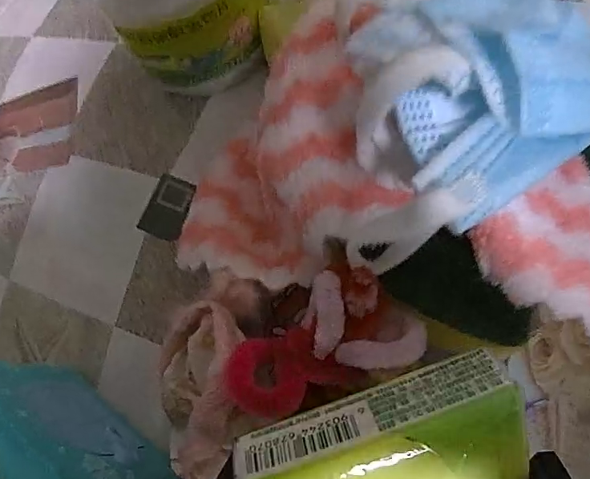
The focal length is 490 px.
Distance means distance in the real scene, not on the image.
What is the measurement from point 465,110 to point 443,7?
1.10 inches

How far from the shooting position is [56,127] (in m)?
0.219

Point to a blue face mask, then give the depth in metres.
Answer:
[521, 80], 0.086 metres

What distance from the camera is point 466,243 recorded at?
0.121 meters

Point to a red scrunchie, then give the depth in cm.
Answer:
(264, 376), 12.6 cm

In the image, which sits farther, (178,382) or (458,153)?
(178,382)

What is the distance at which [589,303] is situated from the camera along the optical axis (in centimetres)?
10.2

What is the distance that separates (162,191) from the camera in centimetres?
19.7

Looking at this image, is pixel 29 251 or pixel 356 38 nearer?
pixel 356 38

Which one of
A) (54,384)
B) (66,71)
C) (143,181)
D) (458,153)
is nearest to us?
(458,153)

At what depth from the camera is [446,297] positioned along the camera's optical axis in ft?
0.399

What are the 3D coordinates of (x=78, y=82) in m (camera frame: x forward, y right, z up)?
(0.224, -0.111, 0.082)

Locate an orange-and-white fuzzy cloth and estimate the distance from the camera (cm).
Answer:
[297, 160], 13.1 cm

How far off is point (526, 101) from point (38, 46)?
26.0cm

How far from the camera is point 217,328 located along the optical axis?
141 mm

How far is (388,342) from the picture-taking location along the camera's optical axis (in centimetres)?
11.9

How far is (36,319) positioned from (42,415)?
0.274ft

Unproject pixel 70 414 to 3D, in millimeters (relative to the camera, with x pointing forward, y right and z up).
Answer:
(139, -75, -51)

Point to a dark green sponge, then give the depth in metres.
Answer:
(457,296), 0.121 metres

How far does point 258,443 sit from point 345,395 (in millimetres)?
32

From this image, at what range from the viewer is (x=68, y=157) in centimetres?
21.2
